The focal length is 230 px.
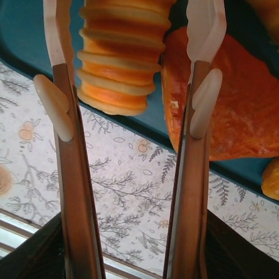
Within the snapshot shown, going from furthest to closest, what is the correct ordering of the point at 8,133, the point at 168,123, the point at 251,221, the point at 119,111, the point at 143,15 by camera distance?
the point at 251,221 > the point at 8,133 > the point at 168,123 > the point at 119,111 > the point at 143,15

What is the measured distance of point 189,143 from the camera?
75mm

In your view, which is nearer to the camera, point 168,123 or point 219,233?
point 219,233

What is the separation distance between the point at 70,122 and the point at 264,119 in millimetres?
147

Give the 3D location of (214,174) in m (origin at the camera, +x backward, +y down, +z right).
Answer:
(-0.236, 0.036, 0.077)

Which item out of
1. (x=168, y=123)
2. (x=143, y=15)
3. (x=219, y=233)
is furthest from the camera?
(x=168, y=123)

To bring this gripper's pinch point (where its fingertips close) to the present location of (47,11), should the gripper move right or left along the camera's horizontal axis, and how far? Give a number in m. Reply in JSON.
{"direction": "left", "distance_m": 0.036}

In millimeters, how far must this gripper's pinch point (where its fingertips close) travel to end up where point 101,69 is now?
104

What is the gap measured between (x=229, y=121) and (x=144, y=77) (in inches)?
2.72

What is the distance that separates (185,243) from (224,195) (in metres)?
0.19

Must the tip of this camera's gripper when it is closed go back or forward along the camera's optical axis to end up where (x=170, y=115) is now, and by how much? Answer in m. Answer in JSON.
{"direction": "forward", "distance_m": 0.094}

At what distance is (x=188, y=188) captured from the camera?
0.07 metres

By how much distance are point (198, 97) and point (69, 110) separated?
0.04 metres

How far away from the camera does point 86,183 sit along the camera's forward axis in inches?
2.78

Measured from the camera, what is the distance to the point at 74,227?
0.07m

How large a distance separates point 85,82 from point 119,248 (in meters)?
0.20

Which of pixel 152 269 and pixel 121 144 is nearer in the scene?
pixel 121 144

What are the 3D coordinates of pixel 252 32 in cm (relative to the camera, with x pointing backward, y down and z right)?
(-19.0, -8.8, 9.3)

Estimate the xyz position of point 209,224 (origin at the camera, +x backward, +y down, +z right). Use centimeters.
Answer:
(-6.9, 2.6, 2.1)

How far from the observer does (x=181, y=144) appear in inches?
3.02

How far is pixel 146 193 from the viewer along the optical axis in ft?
0.79

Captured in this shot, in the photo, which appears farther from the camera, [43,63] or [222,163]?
[222,163]

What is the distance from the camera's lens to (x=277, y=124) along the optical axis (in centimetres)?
17.1

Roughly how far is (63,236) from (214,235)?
45 millimetres

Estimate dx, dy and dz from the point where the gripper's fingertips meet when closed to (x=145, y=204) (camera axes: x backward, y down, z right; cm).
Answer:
(-14.9, 3.8, 0.8)

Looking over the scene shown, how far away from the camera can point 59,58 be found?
0.299 ft

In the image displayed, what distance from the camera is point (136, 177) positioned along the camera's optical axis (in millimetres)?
234
